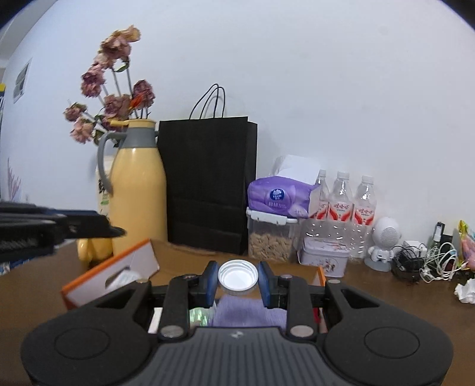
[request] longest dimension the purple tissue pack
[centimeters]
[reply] 15.8
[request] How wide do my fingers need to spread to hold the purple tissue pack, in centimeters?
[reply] 7.9
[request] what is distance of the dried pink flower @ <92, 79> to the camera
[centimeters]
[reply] 38.3
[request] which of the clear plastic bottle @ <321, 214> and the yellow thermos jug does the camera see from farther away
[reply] clear plastic bottle
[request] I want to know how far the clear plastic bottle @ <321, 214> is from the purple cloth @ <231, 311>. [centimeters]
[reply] 35.4
